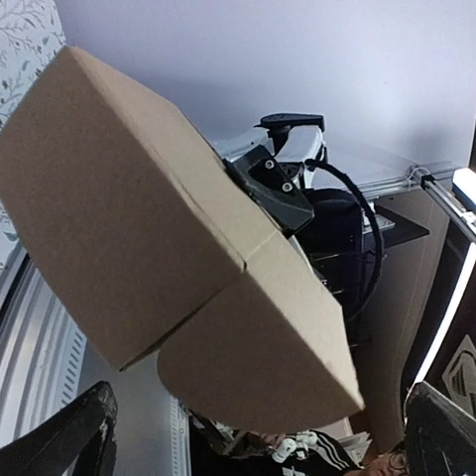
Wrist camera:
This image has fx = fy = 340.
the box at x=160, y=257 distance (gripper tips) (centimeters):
5.4
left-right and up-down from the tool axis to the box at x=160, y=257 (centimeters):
left 2.8, up 4.2
